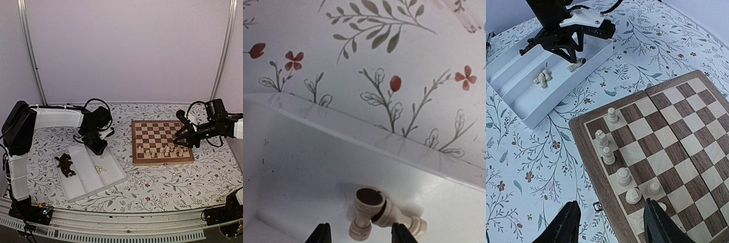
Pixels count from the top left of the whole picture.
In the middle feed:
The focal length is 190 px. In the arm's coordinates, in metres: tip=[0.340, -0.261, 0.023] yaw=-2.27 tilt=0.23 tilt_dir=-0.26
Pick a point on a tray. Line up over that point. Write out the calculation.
Tray: pixel (288, 164)
Where the gripper would land: (362, 223)
Offset right in the image ≈ -0.046 m
Offset up in the image ≈ 0.030 m
Image right, in the arm's axes = (cos(yaw), sin(yaw)) = (cos(-2.27), sin(-2.27)) = (-0.644, -0.765)
Image up, in the arm's axes = (-sin(yaw), cos(yaw)) = (0.765, -0.644)
Move = offset right * image right + offset up * image up = -0.046 * (-0.644, -0.765) + 0.030 * (0.765, -0.644) = (0.053, 0.016) m
Target = tip + move = (0.340, -0.261) + (0.053, 0.016) = (0.393, -0.245) m
Distance to move = sqrt(0.053^2 + 0.016^2) = 0.055 m
Lined up already (within 0.02 m)? 0.055 >= 0.02, so no
